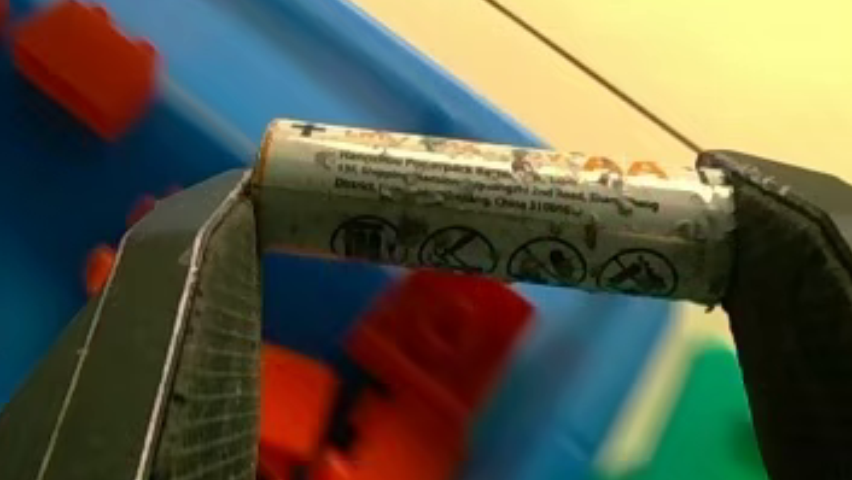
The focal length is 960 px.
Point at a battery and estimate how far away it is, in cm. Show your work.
Position in the image: (498, 211)
Opposite edges: (252, 180), (731, 239)
Size in the image = sqrt((731 - 252)^2 + (239 - 180)^2) = 483 px
Physical size: about 4.8 cm
Depth = focal length * physical size / size in the image = 960 * 4.8 / 483 = 9.5 cm
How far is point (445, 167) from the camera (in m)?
0.098
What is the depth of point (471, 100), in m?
0.190
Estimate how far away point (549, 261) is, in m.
0.097
